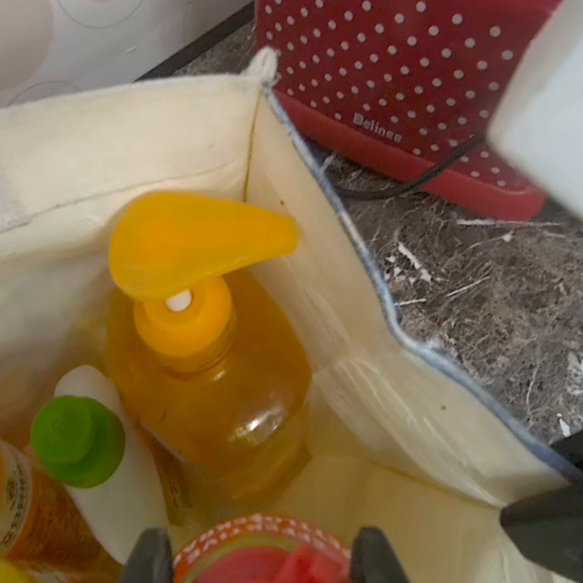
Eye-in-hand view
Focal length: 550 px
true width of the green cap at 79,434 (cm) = 3.5
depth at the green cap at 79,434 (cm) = 19.8
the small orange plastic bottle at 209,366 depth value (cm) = 20.3
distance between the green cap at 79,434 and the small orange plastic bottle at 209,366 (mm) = 52
